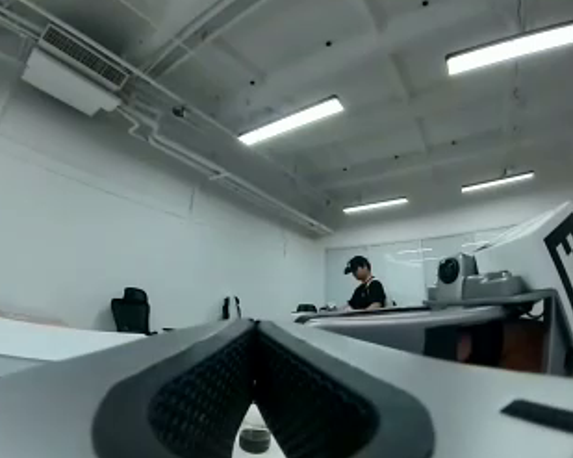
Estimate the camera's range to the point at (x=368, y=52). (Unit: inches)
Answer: 103 inches
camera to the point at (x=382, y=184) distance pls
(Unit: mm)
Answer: 6112 millimeters
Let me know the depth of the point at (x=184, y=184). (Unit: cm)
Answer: 373 centimeters
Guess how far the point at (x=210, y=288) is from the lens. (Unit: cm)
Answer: 395 centimeters
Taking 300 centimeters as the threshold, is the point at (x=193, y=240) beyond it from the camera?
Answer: yes
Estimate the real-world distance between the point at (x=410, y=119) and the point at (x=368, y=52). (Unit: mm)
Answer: 1666 millimeters
